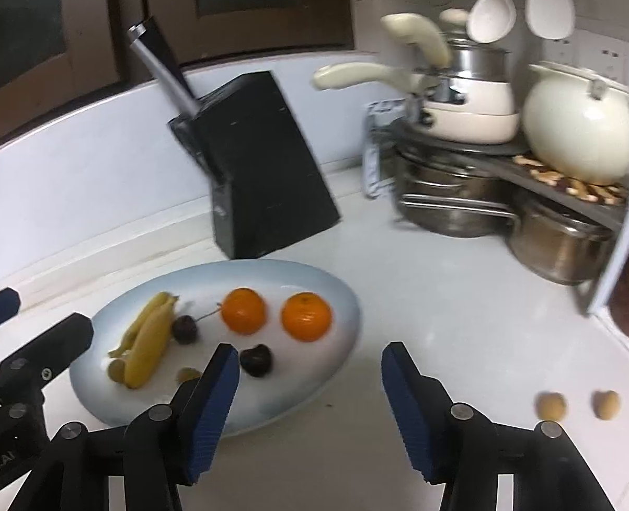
The z-distance from the camera to the spot at (191,55) is 40.1 cm.
In this image, the depth of the spot at (397,61) is roughly 48.7 cm.
Out of the spot at (353,206) and the spot at (503,104), the one further from the camera is the spot at (353,206).
Of the spot at (502,21) and the spot at (201,179), the lower depth value goes to the spot at (502,21).
The spot at (260,112) is at a depth of 33.1 cm.
